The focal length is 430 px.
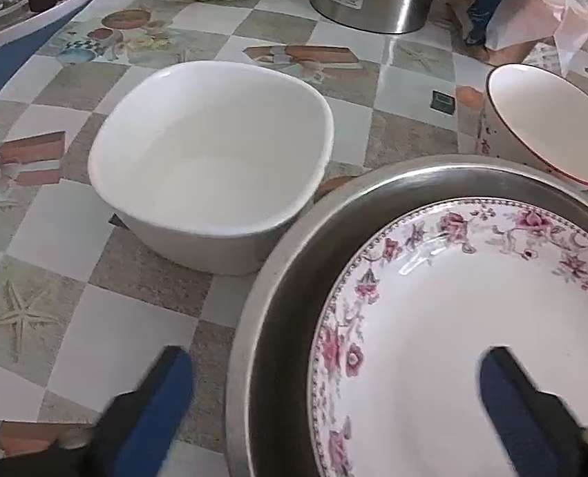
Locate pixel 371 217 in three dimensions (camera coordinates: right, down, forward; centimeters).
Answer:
(3.2, -0.9, 17.5)

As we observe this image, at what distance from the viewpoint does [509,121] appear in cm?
27.5

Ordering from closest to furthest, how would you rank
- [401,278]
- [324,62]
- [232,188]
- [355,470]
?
[355,470] → [401,278] → [232,188] → [324,62]

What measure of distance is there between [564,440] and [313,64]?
321 mm

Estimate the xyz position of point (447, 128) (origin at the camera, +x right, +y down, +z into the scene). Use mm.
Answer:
(114, -83, 296)

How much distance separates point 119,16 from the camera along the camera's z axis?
355mm

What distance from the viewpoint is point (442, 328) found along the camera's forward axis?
0.582 feet

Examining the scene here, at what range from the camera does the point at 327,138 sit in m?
0.191

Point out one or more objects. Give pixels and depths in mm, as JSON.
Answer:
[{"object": "flowered plate", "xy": [474, 317], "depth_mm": 181}, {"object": "bench", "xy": [25, 248], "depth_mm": 217}, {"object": "squarish white bowl", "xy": [211, 166], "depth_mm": 258}, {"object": "steel basin", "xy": [267, 317], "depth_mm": 146}]

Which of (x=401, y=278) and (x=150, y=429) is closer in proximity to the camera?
(x=150, y=429)

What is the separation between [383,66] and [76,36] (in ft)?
0.954

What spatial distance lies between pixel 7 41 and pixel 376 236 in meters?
0.428

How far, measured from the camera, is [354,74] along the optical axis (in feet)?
1.051

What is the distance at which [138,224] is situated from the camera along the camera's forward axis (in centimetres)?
17.1

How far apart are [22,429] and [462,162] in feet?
0.838

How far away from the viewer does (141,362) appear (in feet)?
0.628

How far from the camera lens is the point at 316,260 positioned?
6.41 inches

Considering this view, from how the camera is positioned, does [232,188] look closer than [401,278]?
No
